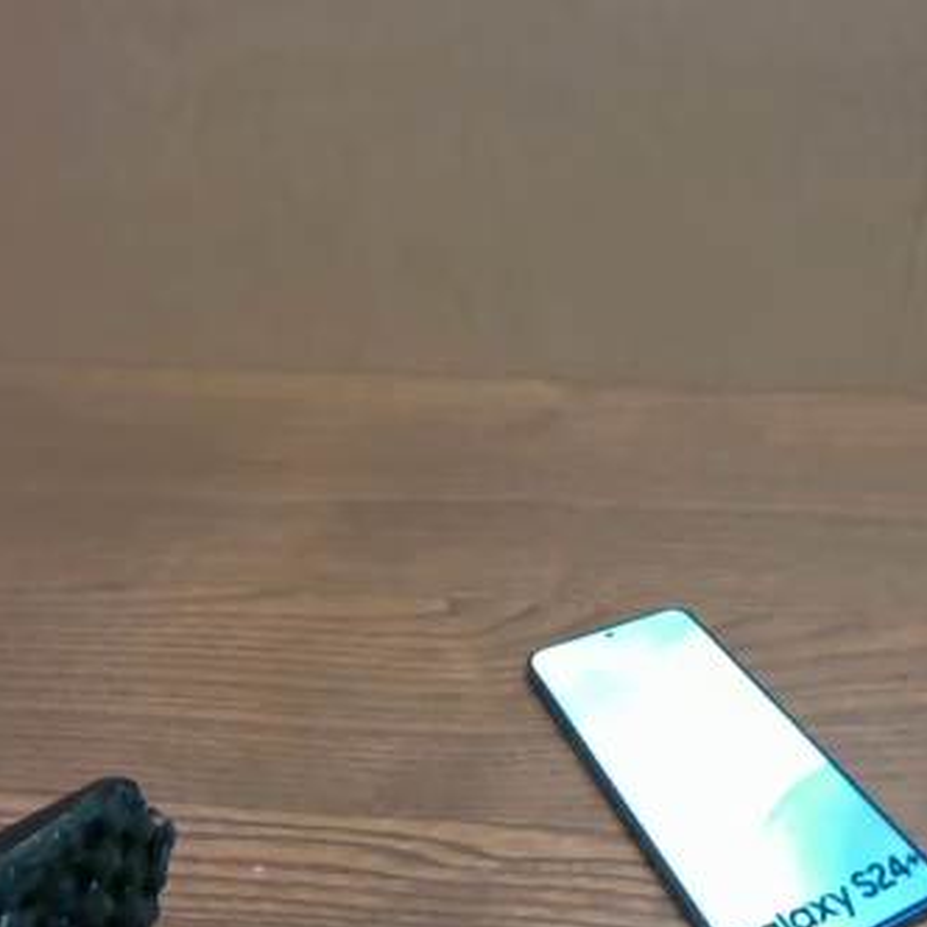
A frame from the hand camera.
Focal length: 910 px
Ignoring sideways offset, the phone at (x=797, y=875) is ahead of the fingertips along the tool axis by 12.9 cm.
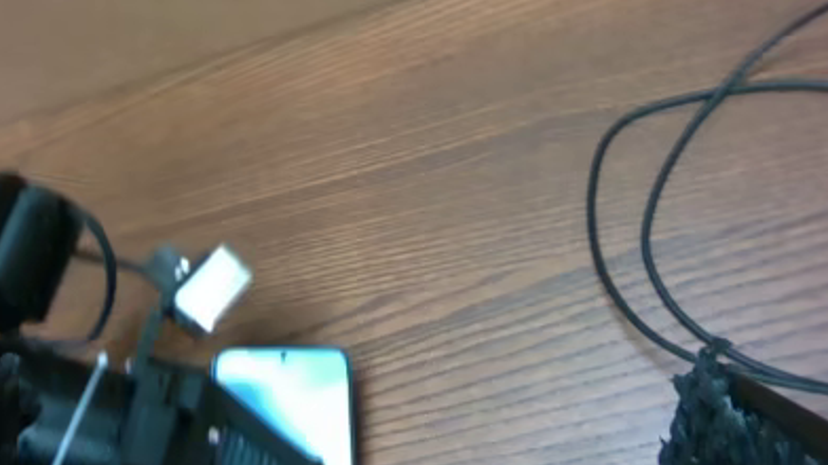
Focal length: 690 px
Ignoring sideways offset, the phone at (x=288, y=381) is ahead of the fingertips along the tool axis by 21.0 cm.
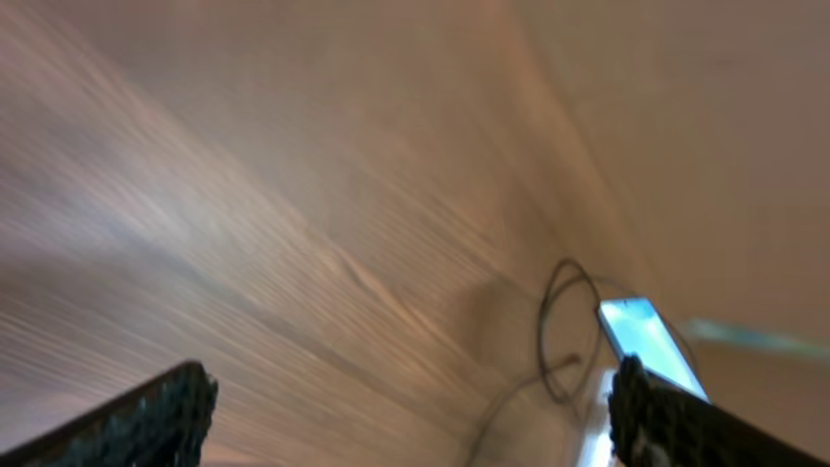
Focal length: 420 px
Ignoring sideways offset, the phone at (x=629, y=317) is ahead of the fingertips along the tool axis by 22.8 cm.
